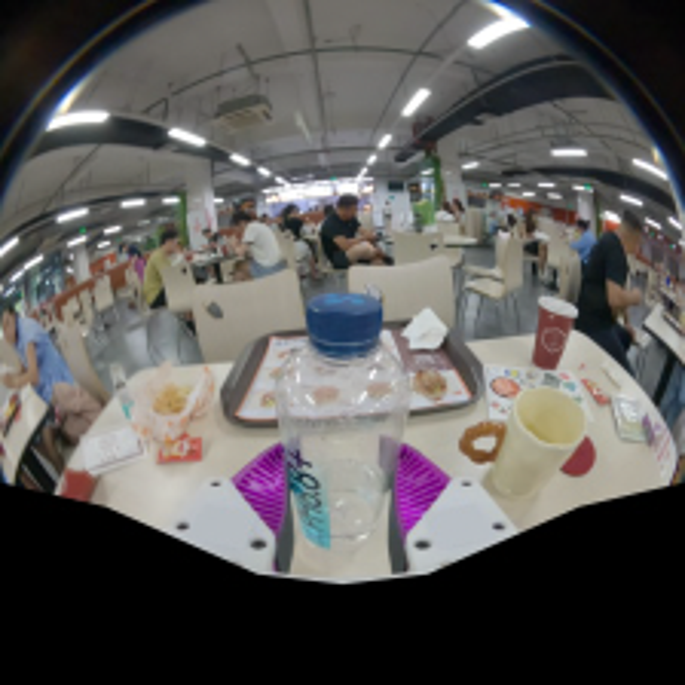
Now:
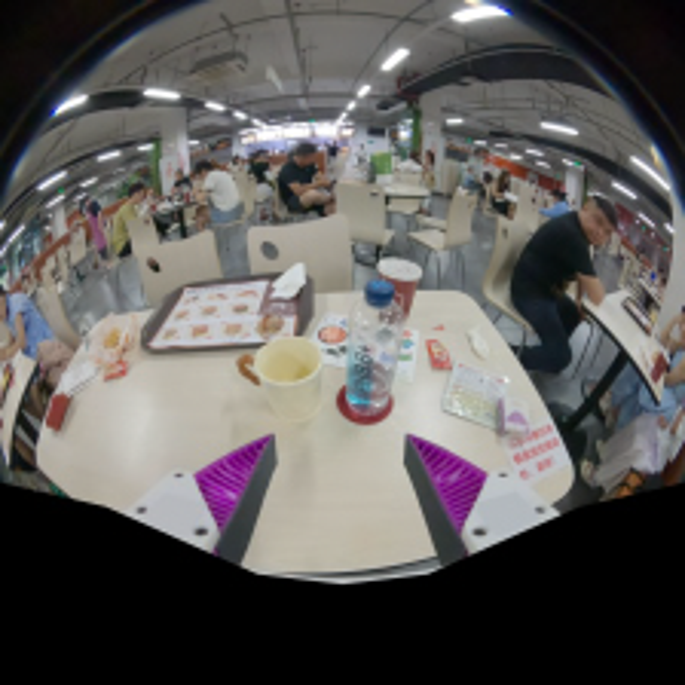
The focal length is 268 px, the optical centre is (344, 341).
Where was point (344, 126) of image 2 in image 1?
[364, 183]
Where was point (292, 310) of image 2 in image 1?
[443, 363]
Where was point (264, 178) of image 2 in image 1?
[300, 235]
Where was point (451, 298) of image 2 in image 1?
[571, 337]
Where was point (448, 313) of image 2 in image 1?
[579, 351]
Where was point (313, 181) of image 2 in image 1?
[357, 236]
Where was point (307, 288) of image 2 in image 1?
[454, 336]
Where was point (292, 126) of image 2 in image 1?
[313, 185]
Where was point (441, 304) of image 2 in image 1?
[569, 343]
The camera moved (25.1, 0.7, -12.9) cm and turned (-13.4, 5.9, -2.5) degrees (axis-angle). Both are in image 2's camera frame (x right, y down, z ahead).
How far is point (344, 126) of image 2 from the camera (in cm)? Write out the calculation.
In image 1: (364, 183)
Lens distortion: too large to triangulate
Depth by eye ≈ 517.3 cm
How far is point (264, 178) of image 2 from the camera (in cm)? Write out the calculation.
In image 1: (300, 235)
Lens distortion: too large to triangulate
Depth by eye ≈ 312.8 cm
